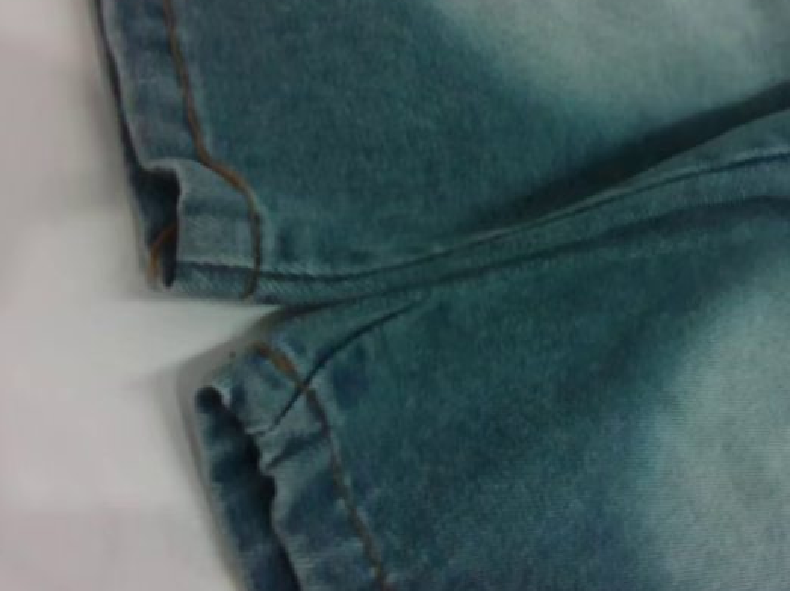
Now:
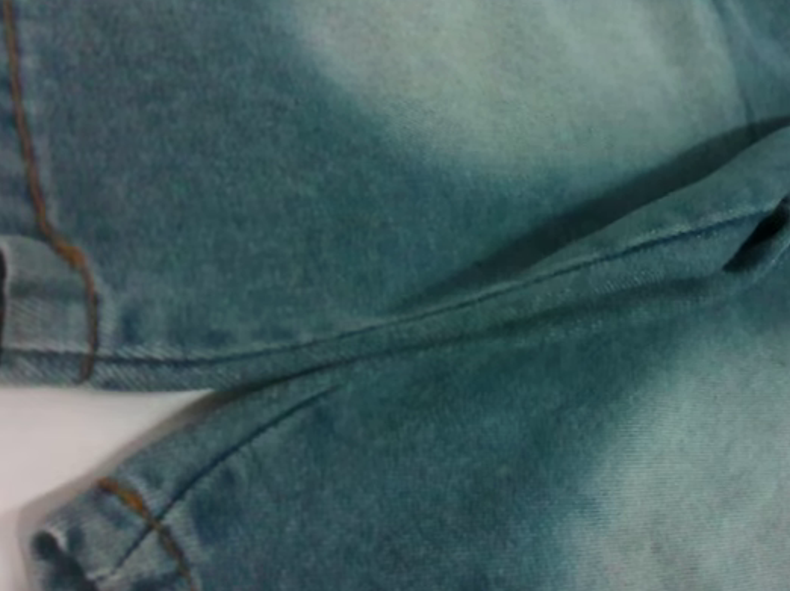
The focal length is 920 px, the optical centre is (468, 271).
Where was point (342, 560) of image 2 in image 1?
[456, 433]
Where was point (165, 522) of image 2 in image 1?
[311, 386]
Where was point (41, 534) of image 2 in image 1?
[207, 390]
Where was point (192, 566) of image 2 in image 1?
[332, 428]
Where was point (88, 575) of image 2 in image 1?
[247, 429]
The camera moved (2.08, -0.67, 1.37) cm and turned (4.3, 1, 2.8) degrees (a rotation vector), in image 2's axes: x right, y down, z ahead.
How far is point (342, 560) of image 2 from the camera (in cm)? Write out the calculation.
Same point in image 1: (456, 433)
Lens distortion: small
With the camera's turn undone = (456, 433) rotated by (-4.3, -1, -2.8) degrees = (449, 506)
Parallax in x = 449 − 342 = 107 px
Pixels from centre = 449 − 468 = -19 px
Depth = (focal length × move right − pixels from centre × move ahead) ÷ parallax = (920 × 2.08 − (-19) × 1.37) ÷ 107 = (1913.6 − (-26.03)) ÷ 107 = 1939.63 ÷ 107 = 18.1 cm
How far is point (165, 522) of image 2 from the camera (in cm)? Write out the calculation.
Same point in image 1: (311, 386)
Lens distortion: small
With the camera's turn undone = (311, 386) rotated by (-4.3, -1, -2.8) degrees = (300, 465)
Parallax in x = 300 − 165 = 135 px
Pixels from centre = 300 − 468 = -168 px
Depth = (focal length × move right − pixels from centre × move ahead) ÷ parallax = (920 × 2.08 − (-168) × 1.37) ÷ 135 = (1913.6 − (-230.16)) ÷ 135 = 2143.76 ÷ 135 = 15.9 cm
